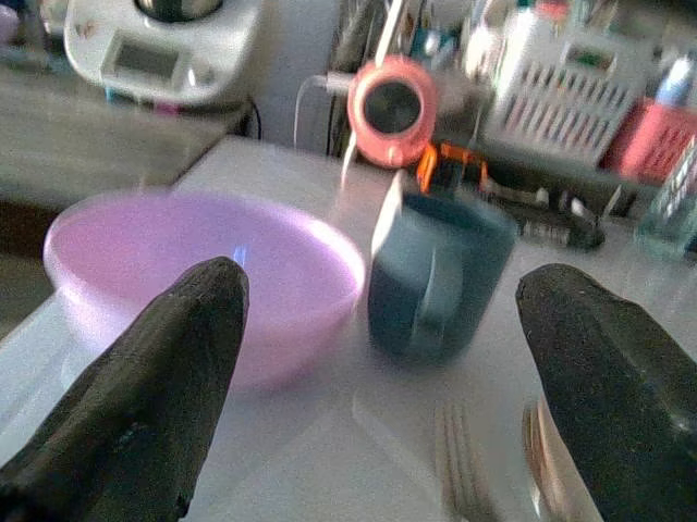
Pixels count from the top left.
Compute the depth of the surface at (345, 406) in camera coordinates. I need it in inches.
8.6
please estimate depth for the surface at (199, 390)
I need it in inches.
2.9
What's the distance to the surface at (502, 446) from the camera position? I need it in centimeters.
22.0
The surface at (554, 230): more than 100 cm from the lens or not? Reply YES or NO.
NO
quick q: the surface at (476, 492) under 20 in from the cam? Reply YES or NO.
YES
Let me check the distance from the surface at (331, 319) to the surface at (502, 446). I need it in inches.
4.5
